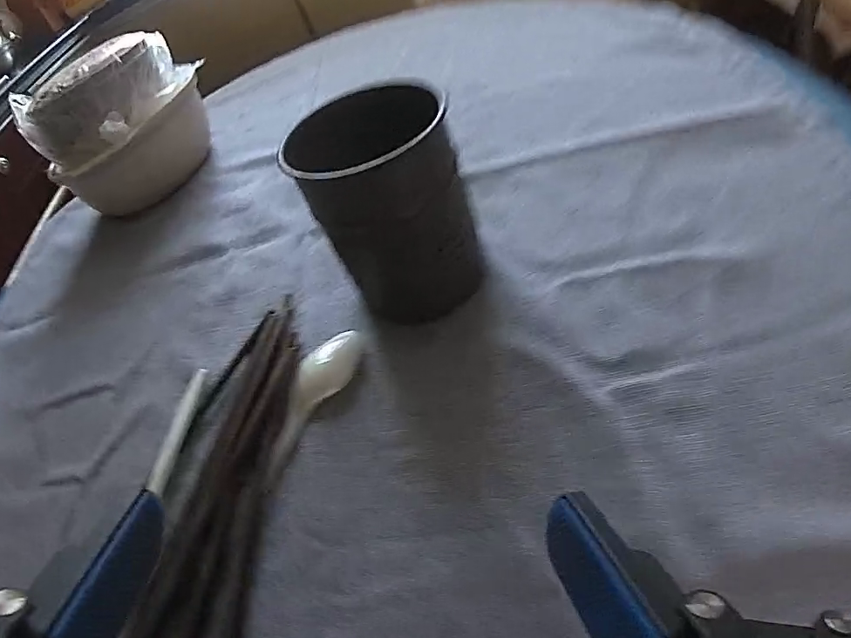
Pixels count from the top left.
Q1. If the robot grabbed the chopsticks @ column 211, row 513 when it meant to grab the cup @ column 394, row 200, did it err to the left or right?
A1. left

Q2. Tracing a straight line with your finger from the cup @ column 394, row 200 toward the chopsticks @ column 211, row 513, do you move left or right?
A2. left

